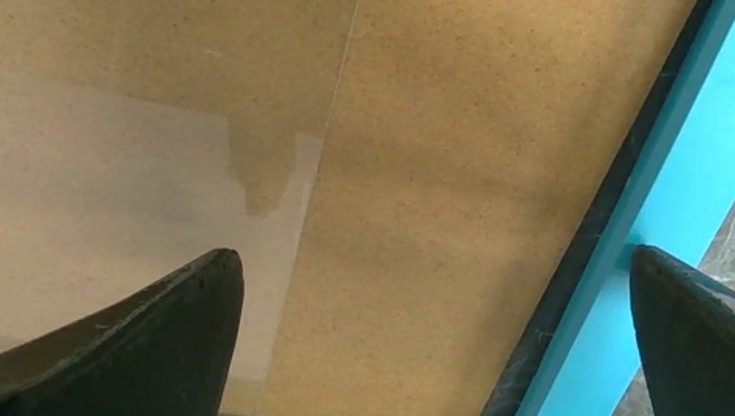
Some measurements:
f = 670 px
For the log: distance between pixel [649, 350] and pixel [45, 146]?
[a] 22.3 cm [b] 13.8 cm [c] 36.1 cm [d] 58.2 cm
b
What distance is pixel [649, 350] from the camera at?
[a] 13.0 cm [b] 4.6 cm [c] 7.8 cm [d] 21.9 cm
a
Judging from the image, how far is pixel [556, 152] from pixel [321, 405]?
[a] 10.4 cm [b] 18.4 cm
a
Say whether pixel [438, 163] is located less than 6 cm from the camera that shot this.
[a] Yes [b] No
b
What's the depth of pixel [45, 146] in this frame?
[a] 4.7 cm [b] 29.2 cm [c] 8.6 cm [d] 15.8 cm
d
dist pixel [163, 271] to pixel [438, 163]?
[a] 5.4 cm [b] 7.6 cm
b
Estimate the distance from the camera to pixel [321, 405].
[a] 20.4 cm [b] 5.9 cm [c] 37.7 cm [d] 11.0 cm
a
